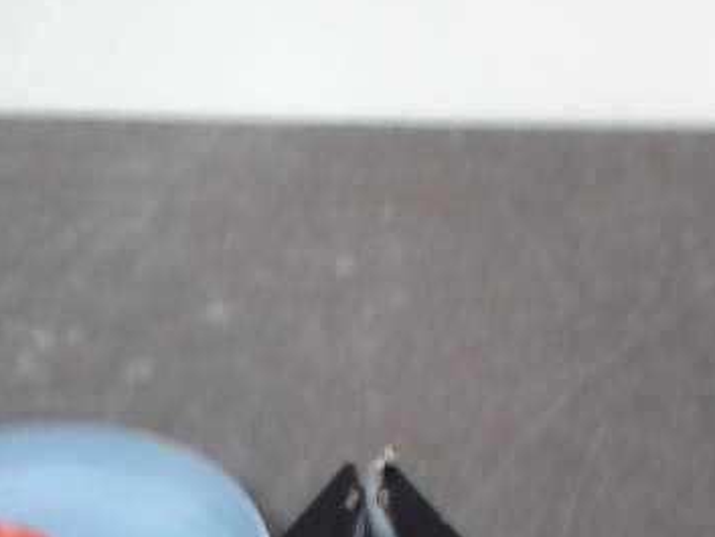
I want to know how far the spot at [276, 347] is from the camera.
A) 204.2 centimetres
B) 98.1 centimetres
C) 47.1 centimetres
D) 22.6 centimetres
C
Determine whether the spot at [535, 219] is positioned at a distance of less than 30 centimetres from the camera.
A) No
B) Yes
A
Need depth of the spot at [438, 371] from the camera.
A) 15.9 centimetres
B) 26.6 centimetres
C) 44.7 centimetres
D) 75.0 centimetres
C
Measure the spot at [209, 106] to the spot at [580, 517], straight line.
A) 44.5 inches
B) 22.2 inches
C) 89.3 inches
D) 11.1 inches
B
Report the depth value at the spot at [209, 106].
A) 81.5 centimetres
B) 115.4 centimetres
A
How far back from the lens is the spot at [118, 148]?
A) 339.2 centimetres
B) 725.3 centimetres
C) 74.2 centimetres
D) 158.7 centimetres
C
